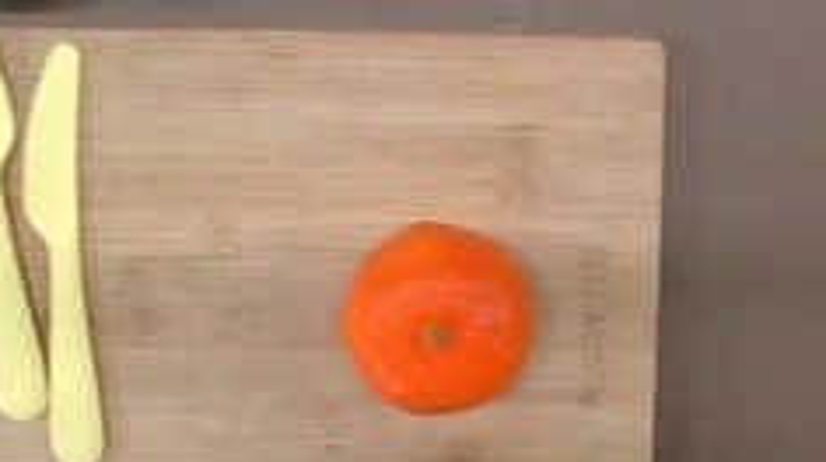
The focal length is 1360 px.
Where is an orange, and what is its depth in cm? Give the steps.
Location: (439, 313)
Opposite edges: (348, 291), (531, 352)
Span in the image = √((531 − 348)² + (352 − 291)²) = 193 px
Physical span ≈ 7.3 cm
Distance = focal length × physical span / span in the image = 1360 × 7.3 / 193 = 51.4 cm
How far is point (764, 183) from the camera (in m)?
0.567
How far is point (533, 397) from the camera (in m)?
0.569
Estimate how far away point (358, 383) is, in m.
0.565
